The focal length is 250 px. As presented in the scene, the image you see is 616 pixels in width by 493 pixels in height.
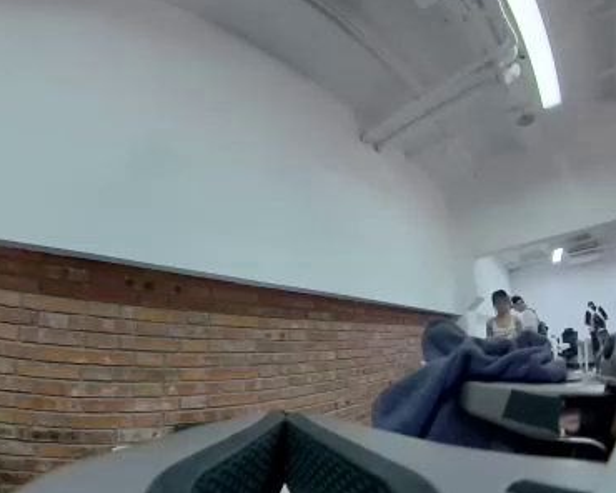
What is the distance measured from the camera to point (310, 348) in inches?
51.13

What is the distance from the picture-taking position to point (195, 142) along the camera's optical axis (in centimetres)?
106.6

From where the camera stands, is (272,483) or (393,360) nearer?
(272,483)

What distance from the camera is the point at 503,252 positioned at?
9.170ft

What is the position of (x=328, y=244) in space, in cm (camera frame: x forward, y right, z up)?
(144.0, 11.9, 1.6)

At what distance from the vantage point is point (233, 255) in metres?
1.023

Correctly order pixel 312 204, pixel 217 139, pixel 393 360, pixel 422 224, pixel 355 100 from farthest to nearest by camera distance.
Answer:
pixel 422 224 > pixel 355 100 > pixel 393 360 > pixel 312 204 > pixel 217 139

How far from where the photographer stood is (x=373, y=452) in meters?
0.063

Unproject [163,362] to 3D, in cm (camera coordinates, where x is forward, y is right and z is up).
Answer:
(81.7, -56.2, -44.1)

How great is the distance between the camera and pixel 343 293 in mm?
1397

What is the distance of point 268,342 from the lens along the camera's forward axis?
1.149 metres

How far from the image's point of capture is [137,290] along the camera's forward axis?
844 millimetres

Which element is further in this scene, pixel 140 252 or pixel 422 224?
pixel 422 224

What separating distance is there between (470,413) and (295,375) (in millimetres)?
1184

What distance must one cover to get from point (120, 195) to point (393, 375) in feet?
6.629

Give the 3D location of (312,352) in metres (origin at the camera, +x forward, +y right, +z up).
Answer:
(1.297, 0.029, -0.578)

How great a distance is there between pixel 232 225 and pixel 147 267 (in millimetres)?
394

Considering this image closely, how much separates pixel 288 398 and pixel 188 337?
1.961ft

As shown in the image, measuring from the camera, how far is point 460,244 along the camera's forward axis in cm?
306.8

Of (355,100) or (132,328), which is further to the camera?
(355,100)

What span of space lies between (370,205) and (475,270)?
6.511 feet

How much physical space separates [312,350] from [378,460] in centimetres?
134.2

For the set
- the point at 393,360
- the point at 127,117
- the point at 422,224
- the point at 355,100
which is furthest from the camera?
the point at 422,224
